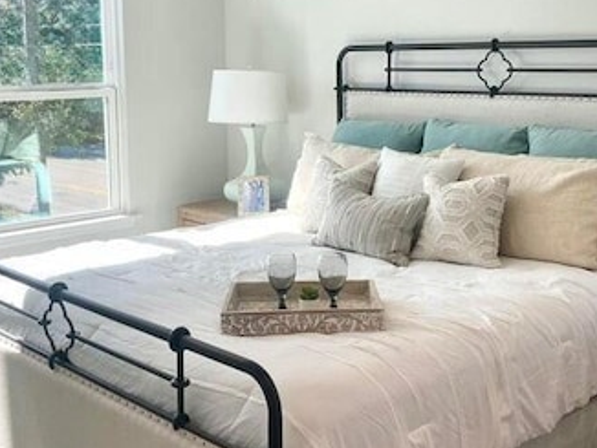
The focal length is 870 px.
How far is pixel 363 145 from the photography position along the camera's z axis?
4.11 metres

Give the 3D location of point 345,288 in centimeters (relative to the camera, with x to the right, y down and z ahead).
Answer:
(14, 19, 268)

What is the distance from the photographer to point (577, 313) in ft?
8.91

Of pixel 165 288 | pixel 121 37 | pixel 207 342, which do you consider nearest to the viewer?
pixel 207 342

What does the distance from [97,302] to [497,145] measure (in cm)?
184

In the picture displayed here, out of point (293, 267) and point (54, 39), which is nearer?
point (293, 267)

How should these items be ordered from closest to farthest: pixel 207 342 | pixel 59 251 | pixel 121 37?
pixel 207 342 → pixel 59 251 → pixel 121 37

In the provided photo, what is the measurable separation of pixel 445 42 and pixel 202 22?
177 cm

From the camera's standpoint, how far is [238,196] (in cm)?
475

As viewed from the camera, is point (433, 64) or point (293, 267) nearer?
point (293, 267)

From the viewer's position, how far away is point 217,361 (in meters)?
2.03

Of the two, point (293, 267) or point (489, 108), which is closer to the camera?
point (293, 267)

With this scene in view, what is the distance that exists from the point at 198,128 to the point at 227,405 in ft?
11.5

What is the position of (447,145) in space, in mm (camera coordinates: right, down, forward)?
(656, -347, 3809)

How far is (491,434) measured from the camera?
2.38m

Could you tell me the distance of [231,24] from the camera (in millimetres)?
5358

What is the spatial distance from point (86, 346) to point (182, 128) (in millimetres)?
2902

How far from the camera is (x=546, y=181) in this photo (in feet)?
10.5

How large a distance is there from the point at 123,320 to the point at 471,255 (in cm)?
133

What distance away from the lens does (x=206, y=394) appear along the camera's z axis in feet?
7.08

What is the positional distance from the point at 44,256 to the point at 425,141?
173cm

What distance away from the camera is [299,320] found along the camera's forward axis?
2415 mm

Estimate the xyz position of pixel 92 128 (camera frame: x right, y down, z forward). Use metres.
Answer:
(-1.19, -0.55, 5.00)
